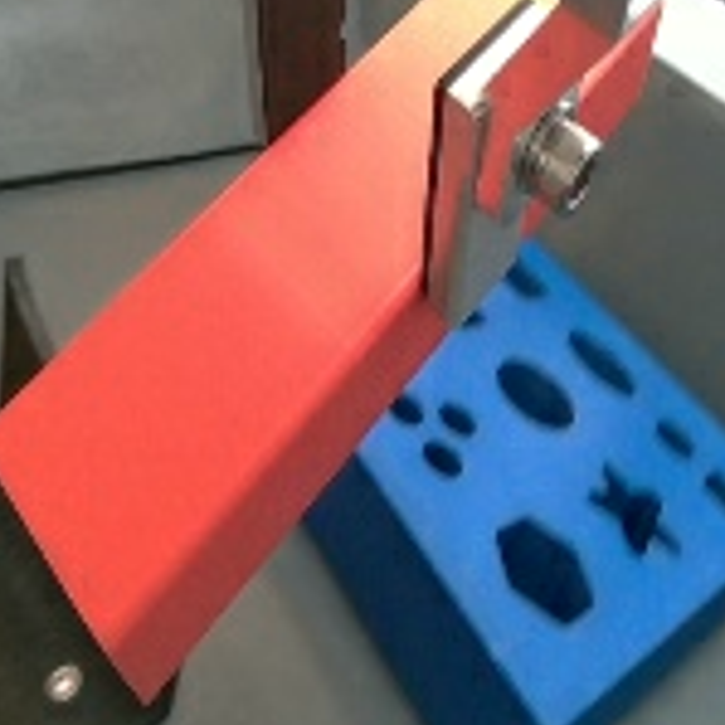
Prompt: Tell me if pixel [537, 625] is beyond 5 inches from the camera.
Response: yep

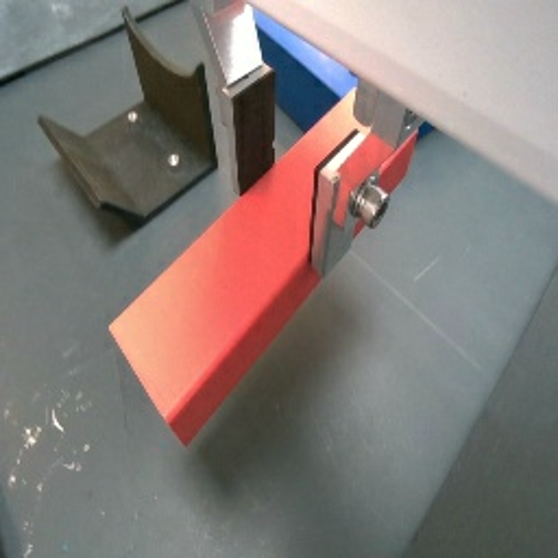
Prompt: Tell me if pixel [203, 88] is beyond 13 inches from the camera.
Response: nope

